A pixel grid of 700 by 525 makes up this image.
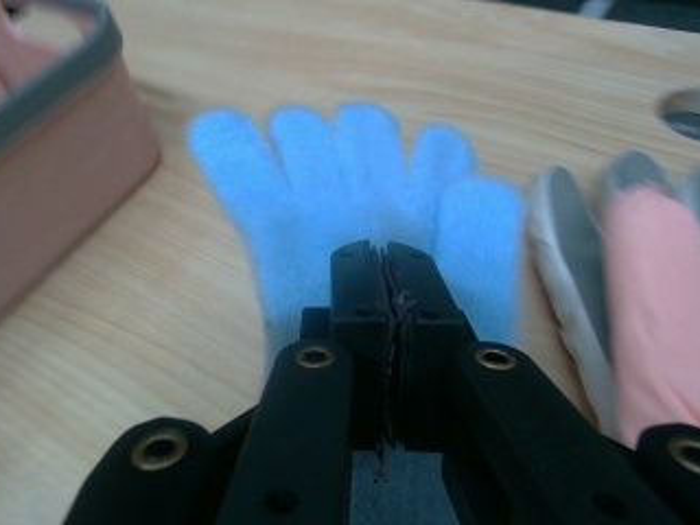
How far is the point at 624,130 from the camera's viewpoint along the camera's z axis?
27.9cm

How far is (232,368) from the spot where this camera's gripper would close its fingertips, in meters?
0.119

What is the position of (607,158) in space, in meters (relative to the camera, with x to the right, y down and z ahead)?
(0.141, -0.057, 0.267)

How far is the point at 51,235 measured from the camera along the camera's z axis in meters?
0.239

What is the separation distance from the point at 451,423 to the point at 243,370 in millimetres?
151

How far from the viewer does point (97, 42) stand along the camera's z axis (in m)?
0.217

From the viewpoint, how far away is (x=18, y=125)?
7.80 inches

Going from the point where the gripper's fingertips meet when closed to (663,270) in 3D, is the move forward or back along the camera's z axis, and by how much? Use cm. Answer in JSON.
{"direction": "forward", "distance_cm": 4.8}

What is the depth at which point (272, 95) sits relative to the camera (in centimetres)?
32.5

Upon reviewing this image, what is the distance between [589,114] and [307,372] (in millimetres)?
287

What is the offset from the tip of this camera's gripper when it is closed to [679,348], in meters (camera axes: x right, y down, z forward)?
(0.098, 0.020, 0.039)

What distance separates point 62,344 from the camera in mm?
223

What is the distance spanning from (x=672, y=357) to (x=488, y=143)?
0.165 metres

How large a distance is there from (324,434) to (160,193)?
0.840 ft

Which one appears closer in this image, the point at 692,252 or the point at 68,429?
the point at 692,252

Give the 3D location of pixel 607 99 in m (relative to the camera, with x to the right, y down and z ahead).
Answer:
(0.157, -0.100, 0.296)

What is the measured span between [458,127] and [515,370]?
24.6 centimetres

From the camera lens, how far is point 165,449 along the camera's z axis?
56mm

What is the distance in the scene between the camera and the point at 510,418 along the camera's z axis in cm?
5.8

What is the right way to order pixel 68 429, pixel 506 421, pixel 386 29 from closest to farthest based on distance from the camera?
pixel 506 421
pixel 68 429
pixel 386 29

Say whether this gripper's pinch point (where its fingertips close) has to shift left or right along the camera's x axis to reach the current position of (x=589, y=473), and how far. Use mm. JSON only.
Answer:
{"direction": "right", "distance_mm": 21}

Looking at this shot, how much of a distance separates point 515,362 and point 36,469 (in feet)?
0.680

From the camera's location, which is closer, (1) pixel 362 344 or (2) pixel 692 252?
(1) pixel 362 344

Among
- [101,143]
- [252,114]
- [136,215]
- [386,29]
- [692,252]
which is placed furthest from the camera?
[386,29]

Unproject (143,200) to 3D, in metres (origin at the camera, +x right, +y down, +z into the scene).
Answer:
(-0.122, -0.037, 0.276)

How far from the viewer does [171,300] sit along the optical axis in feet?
0.764

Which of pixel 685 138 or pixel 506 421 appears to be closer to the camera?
pixel 506 421
